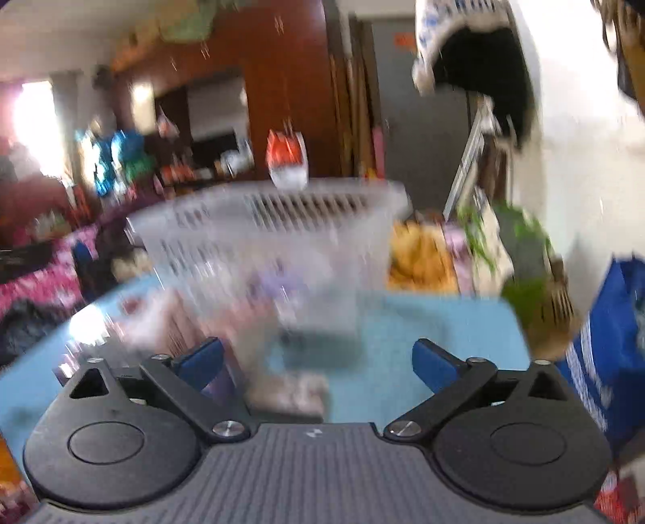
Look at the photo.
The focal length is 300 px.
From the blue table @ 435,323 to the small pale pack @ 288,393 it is 6.6 in.
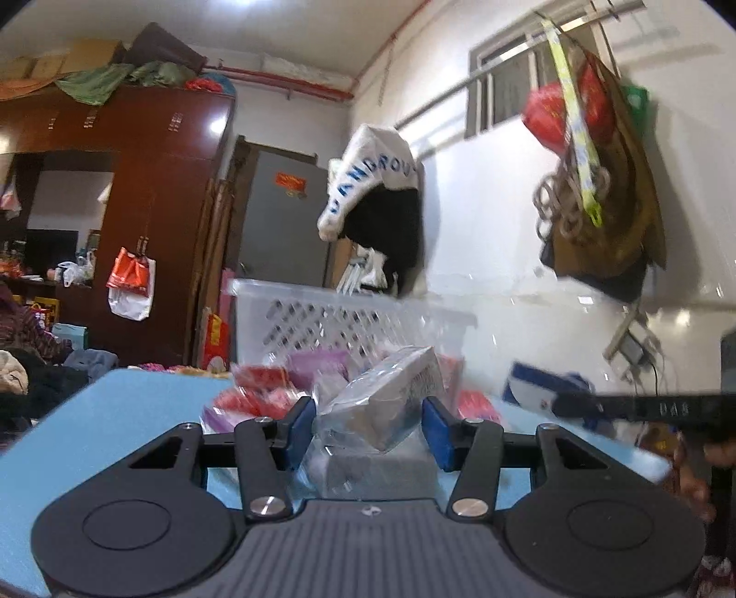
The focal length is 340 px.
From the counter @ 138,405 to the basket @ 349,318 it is 9.1 in.
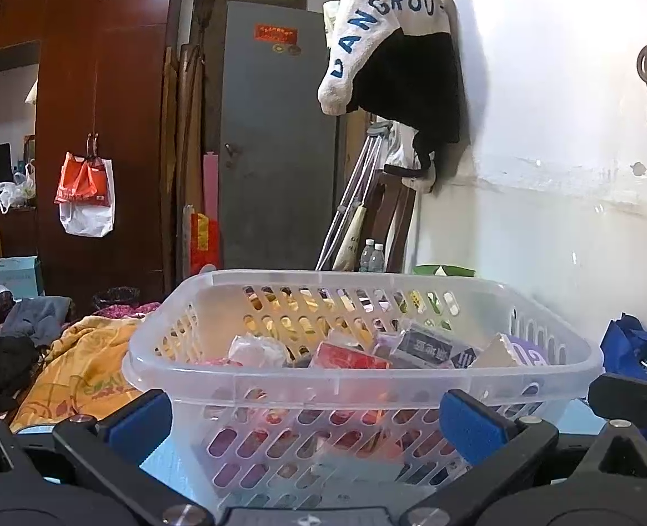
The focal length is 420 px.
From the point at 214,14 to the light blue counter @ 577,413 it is 113.8 in.
